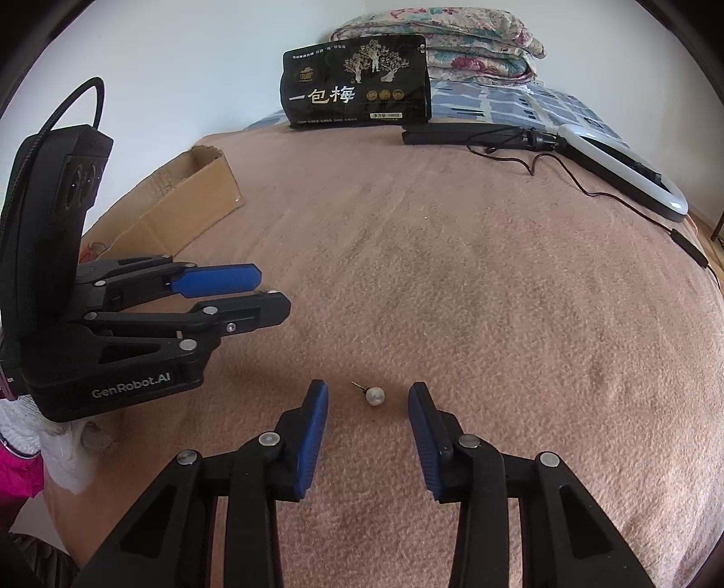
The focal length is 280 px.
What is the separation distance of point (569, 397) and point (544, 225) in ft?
0.468

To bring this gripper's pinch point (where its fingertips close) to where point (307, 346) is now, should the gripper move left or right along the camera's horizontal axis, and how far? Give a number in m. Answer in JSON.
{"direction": "left", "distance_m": 0.032}

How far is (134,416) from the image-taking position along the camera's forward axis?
0.139m

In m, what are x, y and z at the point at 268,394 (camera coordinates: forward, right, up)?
(0.139, -0.051, -0.043)

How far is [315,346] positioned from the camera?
0.152 meters

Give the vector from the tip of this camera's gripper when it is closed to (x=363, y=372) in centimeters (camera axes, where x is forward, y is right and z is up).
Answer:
(0.9, -0.1, 0.7)

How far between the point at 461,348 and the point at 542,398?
0.051 metres

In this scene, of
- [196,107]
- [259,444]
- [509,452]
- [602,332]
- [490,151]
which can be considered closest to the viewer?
[259,444]

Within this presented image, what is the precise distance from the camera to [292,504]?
104 mm

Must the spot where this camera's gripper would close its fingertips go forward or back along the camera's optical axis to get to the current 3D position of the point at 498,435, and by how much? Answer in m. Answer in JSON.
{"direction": "back", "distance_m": 0.020}

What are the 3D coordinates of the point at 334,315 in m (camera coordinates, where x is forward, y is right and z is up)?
(0.162, -0.017, 0.000)

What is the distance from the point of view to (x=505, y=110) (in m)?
0.434

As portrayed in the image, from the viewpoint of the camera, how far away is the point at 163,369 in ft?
0.246

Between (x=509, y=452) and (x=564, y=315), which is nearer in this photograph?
(x=509, y=452)

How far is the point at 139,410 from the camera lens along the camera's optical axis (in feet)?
0.462

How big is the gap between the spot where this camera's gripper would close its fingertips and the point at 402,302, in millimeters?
57

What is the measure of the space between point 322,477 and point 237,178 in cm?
35.9

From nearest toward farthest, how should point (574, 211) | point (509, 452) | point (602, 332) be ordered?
point (509, 452)
point (602, 332)
point (574, 211)

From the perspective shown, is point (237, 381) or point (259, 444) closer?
point (259, 444)

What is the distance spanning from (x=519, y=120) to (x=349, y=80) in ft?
1.111

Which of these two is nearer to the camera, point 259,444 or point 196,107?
point 259,444

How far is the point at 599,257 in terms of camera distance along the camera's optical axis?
157 millimetres

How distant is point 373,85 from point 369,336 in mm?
375

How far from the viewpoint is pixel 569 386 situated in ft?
0.371

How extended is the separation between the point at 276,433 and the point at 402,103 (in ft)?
1.350

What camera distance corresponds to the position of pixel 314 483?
11.0 cm

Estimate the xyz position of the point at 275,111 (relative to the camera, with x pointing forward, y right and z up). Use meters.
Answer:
(0.662, -0.274, 0.630)
